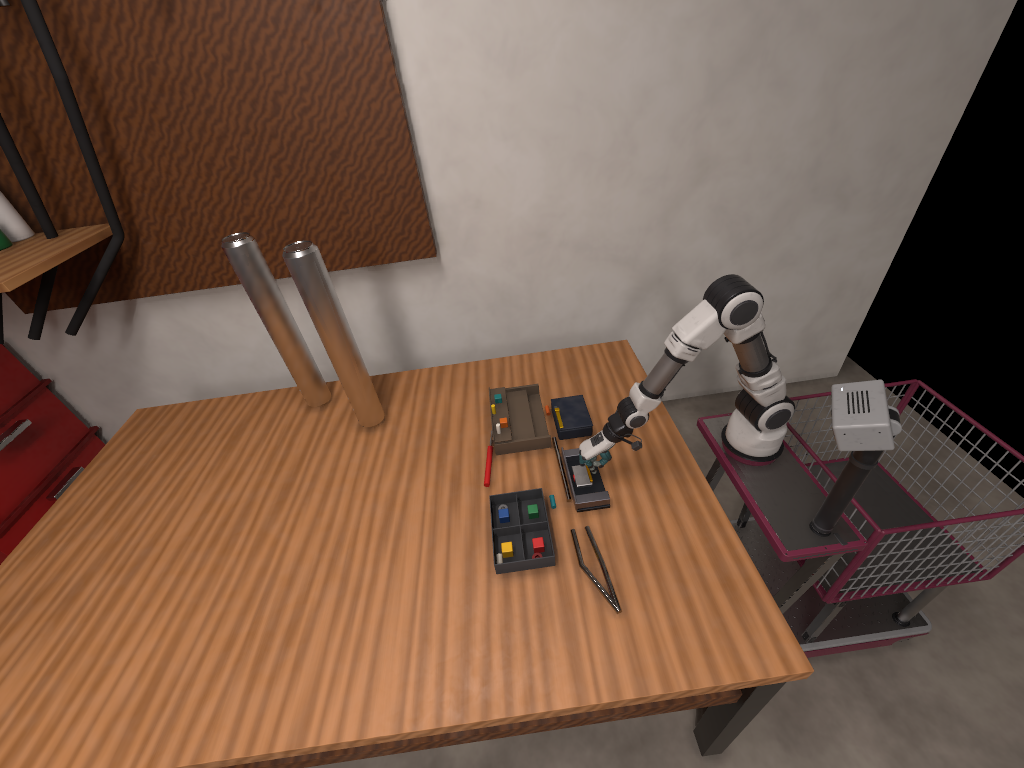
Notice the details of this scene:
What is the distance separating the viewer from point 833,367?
2.76m

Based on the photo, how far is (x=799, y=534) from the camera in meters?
1.13

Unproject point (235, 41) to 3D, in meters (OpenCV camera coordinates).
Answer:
(-0.935, -1.158, 1.444)

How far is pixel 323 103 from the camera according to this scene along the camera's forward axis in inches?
61.94

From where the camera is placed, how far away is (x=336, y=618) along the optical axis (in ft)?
3.58

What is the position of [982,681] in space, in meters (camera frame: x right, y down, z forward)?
(1.682, 1.063, 1.526)

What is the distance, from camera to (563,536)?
1.20m

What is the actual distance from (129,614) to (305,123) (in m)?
1.69

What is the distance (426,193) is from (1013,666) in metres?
2.90

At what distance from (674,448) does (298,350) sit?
1.39 metres

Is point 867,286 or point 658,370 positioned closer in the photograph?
point 658,370

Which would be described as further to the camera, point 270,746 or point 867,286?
point 867,286

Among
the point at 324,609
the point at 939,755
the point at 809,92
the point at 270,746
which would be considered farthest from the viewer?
the point at 809,92

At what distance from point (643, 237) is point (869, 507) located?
4.723ft

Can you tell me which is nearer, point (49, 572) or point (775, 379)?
point (775, 379)

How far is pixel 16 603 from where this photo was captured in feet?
4.00

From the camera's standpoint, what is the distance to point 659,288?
228.0 cm

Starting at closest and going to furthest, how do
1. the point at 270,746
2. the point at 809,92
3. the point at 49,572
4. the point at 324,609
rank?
the point at 270,746 → the point at 324,609 → the point at 49,572 → the point at 809,92

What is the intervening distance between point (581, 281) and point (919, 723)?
211.7 cm

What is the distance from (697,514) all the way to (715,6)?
181.0 cm

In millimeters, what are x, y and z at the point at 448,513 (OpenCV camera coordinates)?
(-194, 395, 1302)

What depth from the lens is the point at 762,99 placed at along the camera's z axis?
177.4cm

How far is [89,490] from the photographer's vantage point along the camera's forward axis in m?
1.53
